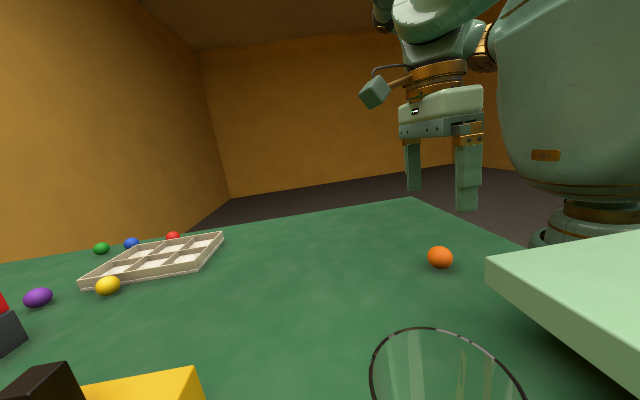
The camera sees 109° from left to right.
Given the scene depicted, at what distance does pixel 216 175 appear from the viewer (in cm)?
475.9

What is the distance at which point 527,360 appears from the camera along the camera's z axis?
198mm

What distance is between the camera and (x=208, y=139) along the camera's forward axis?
4.646 metres

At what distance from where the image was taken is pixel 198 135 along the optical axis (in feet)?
13.831

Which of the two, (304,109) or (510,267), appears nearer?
(510,267)

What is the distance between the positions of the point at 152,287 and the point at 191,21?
4.744 m

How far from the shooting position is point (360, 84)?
506.0 cm

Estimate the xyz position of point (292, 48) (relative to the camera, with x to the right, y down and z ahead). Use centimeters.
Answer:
(-57.3, -315.7, 479.6)

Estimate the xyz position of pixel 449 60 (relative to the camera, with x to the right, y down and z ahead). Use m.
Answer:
(0.138, -0.149, 0.246)

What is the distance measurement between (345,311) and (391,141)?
5.578 metres

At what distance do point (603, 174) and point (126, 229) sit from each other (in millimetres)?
3061

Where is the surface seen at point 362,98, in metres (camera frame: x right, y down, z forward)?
(0.049, -0.116, 0.263)

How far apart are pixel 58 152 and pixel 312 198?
3.078 meters

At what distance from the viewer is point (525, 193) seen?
9.145 feet

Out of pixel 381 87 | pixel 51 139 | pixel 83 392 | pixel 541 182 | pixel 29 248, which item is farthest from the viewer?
pixel 51 139

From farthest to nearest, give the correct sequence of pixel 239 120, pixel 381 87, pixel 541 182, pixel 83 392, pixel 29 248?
pixel 239 120 → pixel 29 248 → pixel 541 182 → pixel 381 87 → pixel 83 392

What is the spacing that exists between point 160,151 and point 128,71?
0.926 m

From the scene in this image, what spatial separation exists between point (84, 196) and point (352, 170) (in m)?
4.547

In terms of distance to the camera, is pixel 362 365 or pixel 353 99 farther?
pixel 353 99

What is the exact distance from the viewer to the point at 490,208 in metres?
2.490

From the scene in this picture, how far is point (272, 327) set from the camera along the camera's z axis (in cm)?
27.8

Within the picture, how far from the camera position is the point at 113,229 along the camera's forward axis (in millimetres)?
2117

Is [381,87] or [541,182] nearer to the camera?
[381,87]
